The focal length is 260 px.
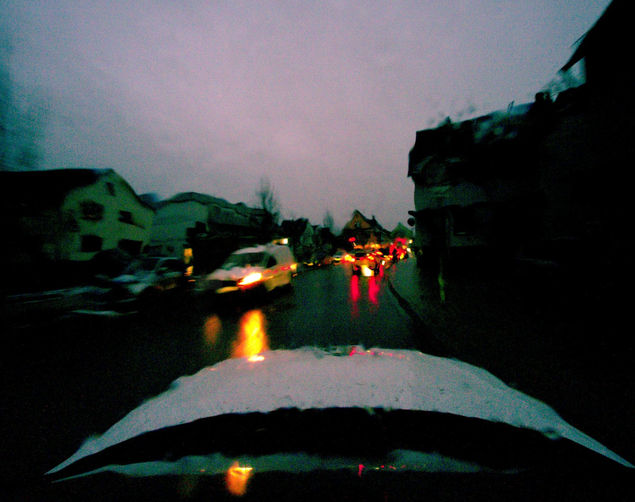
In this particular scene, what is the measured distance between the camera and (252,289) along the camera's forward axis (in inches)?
331

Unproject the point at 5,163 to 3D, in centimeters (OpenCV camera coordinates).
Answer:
(-652, -180, 589)

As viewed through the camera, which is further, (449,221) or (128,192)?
(128,192)

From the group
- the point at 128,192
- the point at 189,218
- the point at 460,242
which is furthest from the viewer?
the point at 189,218

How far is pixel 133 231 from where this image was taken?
28.3 meters

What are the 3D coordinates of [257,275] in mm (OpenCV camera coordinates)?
(-1937, 805, 8728)

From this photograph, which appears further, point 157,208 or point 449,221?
point 157,208

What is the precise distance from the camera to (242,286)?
27.5ft

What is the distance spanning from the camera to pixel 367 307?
22.7 feet

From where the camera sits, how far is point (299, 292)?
9.87 meters

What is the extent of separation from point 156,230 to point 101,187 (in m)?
15.4

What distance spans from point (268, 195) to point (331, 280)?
9.49 metres

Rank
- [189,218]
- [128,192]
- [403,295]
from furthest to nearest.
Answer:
[189,218] → [128,192] → [403,295]

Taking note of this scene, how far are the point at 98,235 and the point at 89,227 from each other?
101 centimetres

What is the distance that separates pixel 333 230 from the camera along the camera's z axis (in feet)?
107

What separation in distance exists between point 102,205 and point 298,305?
26585mm

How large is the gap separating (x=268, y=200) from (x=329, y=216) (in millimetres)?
13905

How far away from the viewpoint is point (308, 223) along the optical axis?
74.9 metres

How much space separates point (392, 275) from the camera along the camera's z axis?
1412 centimetres

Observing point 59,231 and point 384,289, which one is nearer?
point 384,289

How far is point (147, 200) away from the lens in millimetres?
40200

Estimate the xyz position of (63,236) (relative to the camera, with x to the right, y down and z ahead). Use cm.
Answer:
(-1071, -62, 1177)

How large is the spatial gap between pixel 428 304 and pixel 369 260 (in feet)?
36.1
